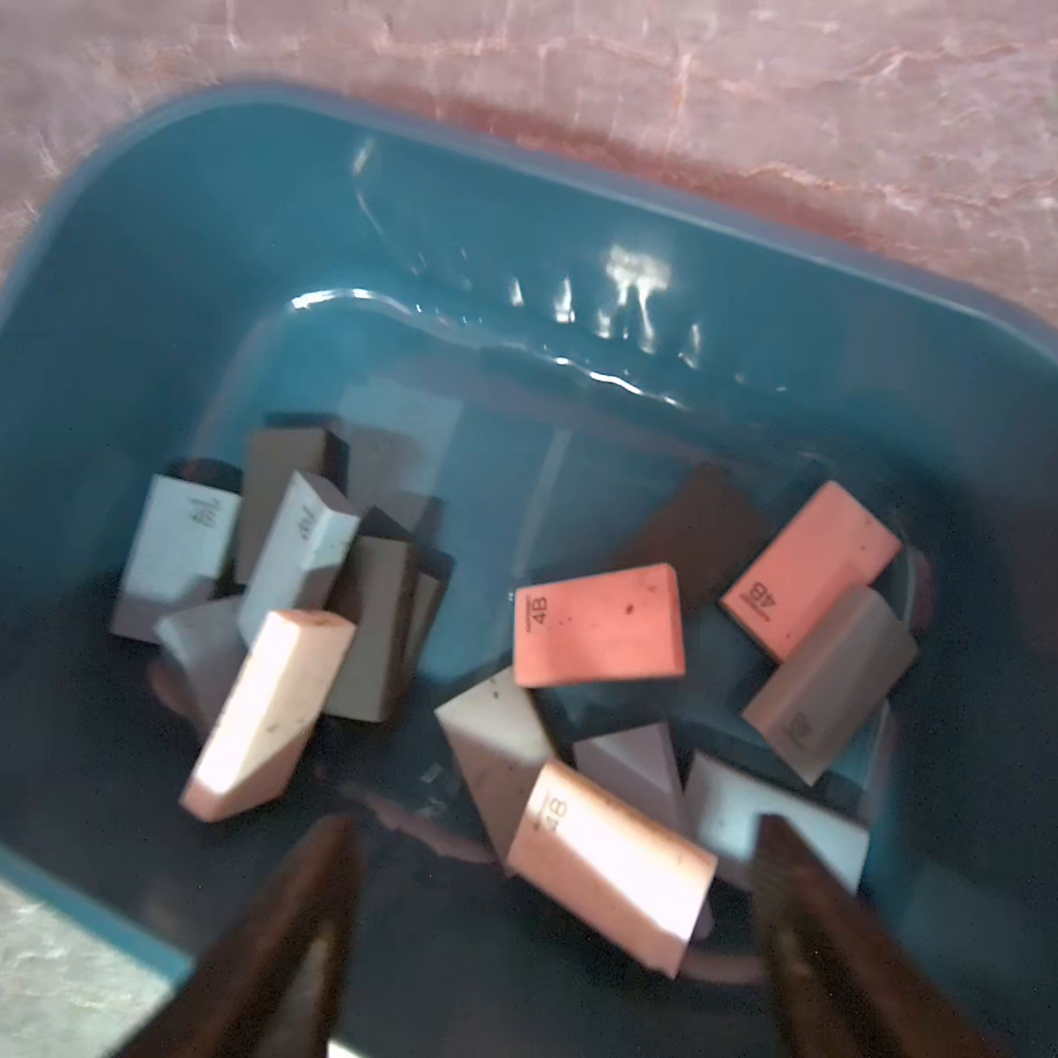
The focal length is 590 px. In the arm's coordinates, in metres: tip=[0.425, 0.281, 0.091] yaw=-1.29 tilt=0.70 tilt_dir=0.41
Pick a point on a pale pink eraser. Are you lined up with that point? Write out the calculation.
Pale pink eraser: at (611, 867)
Spot straight below the gripper: (579, 792)
Gap right in the picture ≈ 0.007 m
Gap up in the picture ≈ -0.015 m
Picture right, in the arm's axes = (cos(yaw), sin(yaw)) = (cos(-1.29), sin(-1.29)) = (0.277, -0.961)
Picture up, in the arm's axes = (-sin(yaw), cos(yaw)) = (0.961, 0.277)
Move = gap right × picture right + gap up × picture up = 0.007 × (0.277, -0.961) + (-0.015) × (0.961, 0.277) = (-0.012, -0.011) m
New position = tip + move = (0.425, 0.281) + (-0.012, -0.011) = (0.413, 0.270) m
Length of the move = √((-0.012)² + (-0.011)²) = 0.016 m
Lined up (within 0.02 m)? 0.016 < 0.02, so yes
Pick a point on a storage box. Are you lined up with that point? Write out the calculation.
Storage box: at (85, 303)
Spot straight below the gripper: (579, 792)
Gap right in the picture ≈ -0.120 m
Gap up in the picture ≈ 0.108 m
Picture right, in the arm's axes = (cos(yaw), sin(yaw)) = (cos(-1.29), sin(-1.29)) = (0.277, -0.961)
Picture up, in the arm's axes = (-sin(yaw), cos(yaw)) = (0.961, 0.277)
Move = gap right × picture right + gap up × picture up = -0.120 × (0.277, -0.961) + 0.108 × (0.961, 0.277) = (0.071, 0.145) m
New position = tip + move = (0.425, 0.281) + (0.071, 0.145) = (0.496, 0.426) m
Length of the move = √(0.071² + 0.145²) = 0.161 m
Lined up (within 0.02 m)? 0.161 ≥ 0.02, so no
